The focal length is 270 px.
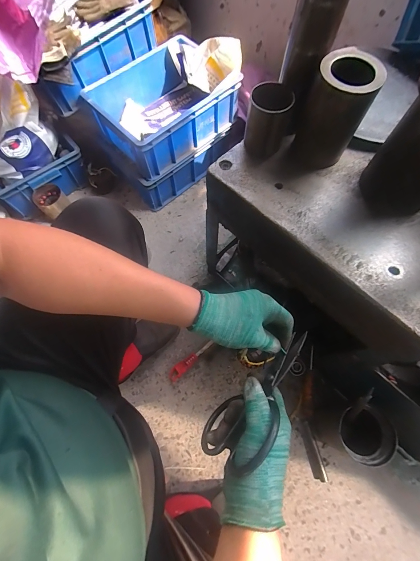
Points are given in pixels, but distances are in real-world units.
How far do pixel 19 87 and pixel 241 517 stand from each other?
1.005m

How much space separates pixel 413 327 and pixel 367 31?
0.889m

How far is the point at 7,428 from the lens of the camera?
0.766ft

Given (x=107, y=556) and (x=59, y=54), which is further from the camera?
(x=59, y=54)

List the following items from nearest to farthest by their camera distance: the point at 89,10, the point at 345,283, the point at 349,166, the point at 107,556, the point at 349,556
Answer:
the point at 107,556, the point at 345,283, the point at 349,166, the point at 349,556, the point at 89,10

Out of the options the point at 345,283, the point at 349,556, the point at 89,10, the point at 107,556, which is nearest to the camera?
the point at 107,556

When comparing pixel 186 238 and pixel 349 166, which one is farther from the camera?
pixel 186 238

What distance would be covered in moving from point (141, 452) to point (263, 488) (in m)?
0.186

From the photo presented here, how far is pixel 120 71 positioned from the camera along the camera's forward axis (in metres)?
0.816

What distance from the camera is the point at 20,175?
32.58 inches

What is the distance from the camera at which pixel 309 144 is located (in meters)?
0.454

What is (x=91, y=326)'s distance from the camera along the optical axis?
1.413 feet

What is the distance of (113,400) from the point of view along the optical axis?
0.385 meters

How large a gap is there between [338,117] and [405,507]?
0.902m

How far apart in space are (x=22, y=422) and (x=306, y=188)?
493mm

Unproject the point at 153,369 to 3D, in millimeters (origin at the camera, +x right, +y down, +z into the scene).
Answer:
(-165, 260, 777)

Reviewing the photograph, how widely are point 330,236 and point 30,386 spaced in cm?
45.4

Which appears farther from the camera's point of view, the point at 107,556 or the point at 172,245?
the point at 172,245

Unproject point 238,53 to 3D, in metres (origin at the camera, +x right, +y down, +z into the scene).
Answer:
(0.079, -0.633, 0.744)

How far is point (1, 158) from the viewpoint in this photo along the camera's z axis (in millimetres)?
774

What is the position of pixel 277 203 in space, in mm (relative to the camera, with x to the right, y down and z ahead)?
(113, -129, 446)

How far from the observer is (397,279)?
40.0cm

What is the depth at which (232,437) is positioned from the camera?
33.2 centimetres
